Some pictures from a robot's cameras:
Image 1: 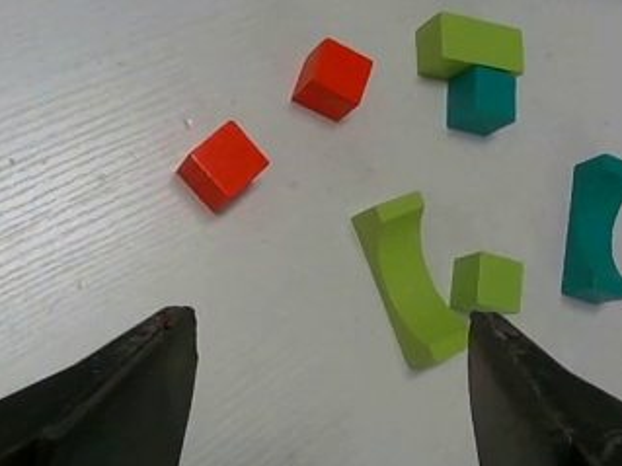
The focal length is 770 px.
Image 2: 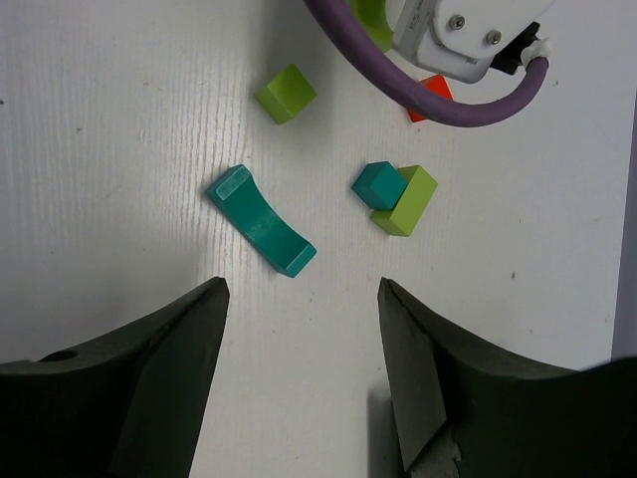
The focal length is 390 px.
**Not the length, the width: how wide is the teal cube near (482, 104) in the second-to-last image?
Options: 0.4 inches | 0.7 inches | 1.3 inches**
1.3 inches

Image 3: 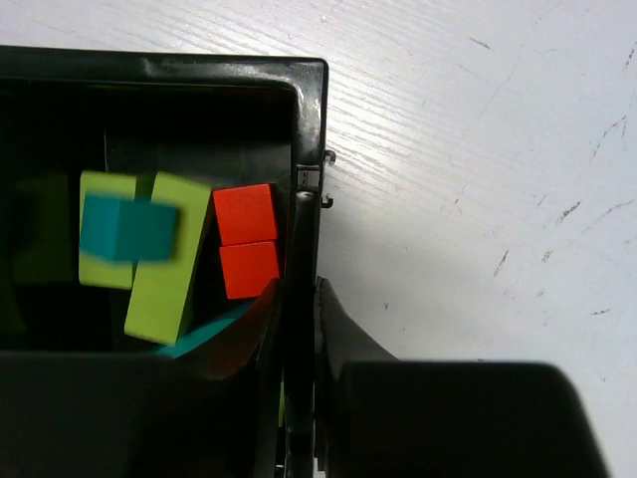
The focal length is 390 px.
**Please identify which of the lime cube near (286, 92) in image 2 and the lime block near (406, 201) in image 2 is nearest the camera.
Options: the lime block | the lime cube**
the lime cube

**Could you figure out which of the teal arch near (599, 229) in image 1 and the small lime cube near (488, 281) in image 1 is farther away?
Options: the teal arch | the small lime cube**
the teal arch

